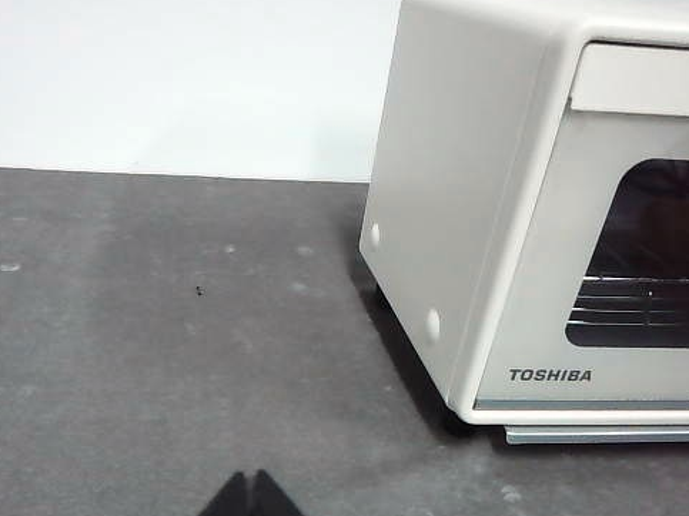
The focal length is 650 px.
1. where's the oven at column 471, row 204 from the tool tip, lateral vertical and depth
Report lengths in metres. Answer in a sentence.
Travel 0.101 metres right, 0.021 metres up and 0.198 metres forward.
